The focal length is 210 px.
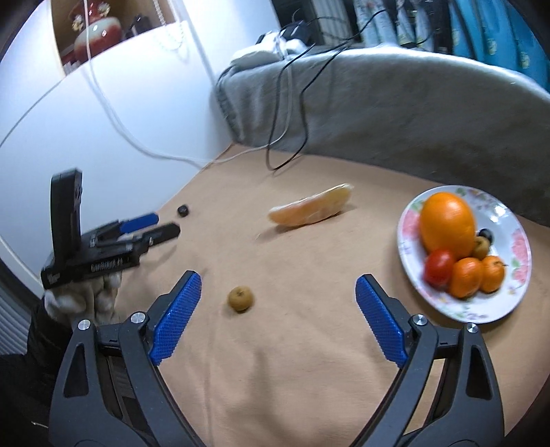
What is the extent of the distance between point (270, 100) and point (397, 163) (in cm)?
25.5

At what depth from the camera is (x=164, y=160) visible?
408 millimetres

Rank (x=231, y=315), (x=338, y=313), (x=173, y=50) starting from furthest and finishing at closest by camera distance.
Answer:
1. (x=173, y=50)
2. (x=231, y=315)
3. (x=338, y=313)

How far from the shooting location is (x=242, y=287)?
0.692 ft

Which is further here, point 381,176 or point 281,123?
point 281,123

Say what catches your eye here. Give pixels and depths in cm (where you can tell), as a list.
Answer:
- flowered plate [502,220]
- red tomato [439,267]: 13.6 cm
- peeled citrus segment [311,210]: 26.6 cm
- small brown fruit [241,299]: 20.0 cm

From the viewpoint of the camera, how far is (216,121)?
474mm

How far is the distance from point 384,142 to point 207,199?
0.326 m

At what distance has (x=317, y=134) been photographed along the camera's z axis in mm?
356

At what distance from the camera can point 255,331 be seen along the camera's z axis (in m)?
0.189

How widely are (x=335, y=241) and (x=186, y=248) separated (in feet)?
0.726

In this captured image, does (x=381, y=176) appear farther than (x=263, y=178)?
No

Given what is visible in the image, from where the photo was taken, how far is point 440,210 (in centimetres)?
15.5

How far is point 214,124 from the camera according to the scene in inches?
18.57

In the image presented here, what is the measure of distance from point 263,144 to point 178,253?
1.012 ft

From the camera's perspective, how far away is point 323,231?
0.852 feet

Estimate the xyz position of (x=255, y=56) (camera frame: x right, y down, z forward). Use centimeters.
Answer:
(-4.0, -31.4, 32.5)

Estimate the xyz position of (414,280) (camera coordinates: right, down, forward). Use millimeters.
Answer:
(120, 54, 150)
